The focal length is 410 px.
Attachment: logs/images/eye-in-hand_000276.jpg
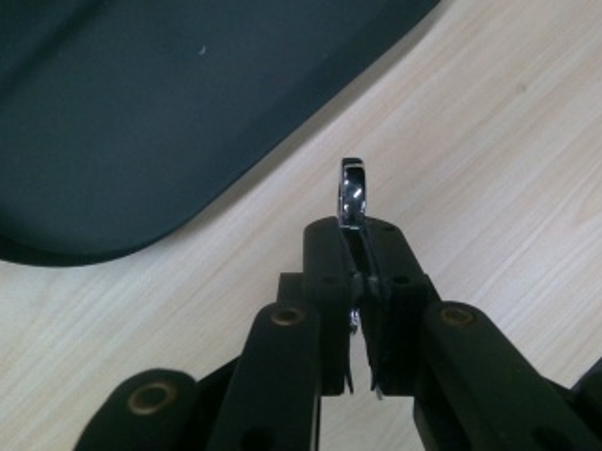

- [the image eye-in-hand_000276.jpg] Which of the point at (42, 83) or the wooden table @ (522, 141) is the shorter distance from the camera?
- The point at (42, 83) is nearer.
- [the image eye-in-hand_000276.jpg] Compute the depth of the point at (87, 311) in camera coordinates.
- Around 7.9 inches.
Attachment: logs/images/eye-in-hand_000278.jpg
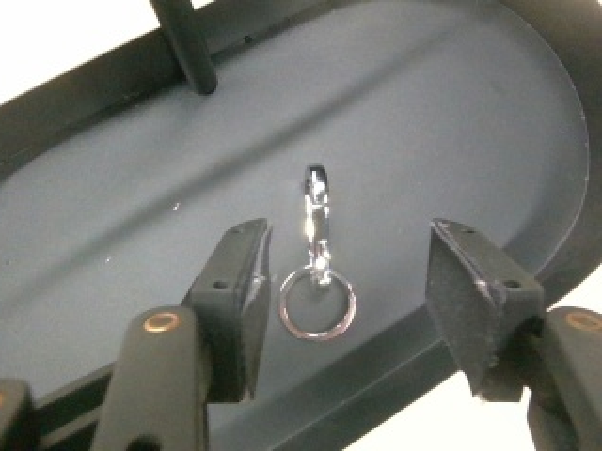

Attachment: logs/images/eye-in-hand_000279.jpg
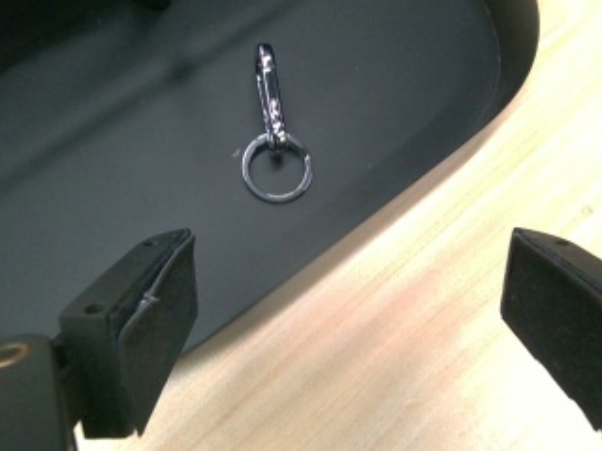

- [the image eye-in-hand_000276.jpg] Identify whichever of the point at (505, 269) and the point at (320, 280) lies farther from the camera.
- The point at (505, 269) is farther.
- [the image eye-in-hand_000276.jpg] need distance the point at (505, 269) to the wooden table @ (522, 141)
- ~2.8 inches
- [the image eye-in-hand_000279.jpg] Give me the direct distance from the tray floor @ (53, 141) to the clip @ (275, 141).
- About 3.7 inches, straight-line.
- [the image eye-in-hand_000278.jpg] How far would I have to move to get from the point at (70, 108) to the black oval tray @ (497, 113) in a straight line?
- About 6.9 inches apart.
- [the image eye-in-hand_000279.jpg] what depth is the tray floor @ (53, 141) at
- That's 6.8 inches.
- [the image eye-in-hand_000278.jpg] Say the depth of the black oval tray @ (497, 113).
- The depth is 7.0 inches.
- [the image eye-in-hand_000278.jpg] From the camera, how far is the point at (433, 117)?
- Its depth is about 6.9 inches.
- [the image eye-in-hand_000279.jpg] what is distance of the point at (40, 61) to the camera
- That's 7.1 inches.
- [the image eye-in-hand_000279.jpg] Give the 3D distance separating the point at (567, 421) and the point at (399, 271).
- Estimated: 3.7 inches.
